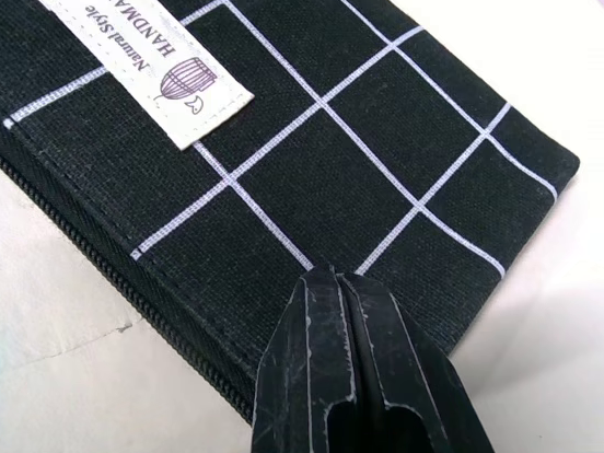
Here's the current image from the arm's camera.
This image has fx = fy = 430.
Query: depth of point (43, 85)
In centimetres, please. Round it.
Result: 11 centimetres
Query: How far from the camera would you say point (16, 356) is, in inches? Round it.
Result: 4 inches
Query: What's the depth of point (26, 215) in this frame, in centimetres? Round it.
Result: 11 centimetres
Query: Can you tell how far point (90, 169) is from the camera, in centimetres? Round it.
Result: 10 centimetres
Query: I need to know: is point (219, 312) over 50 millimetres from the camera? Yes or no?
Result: Yes
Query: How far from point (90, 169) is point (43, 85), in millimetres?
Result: 25 millimetres
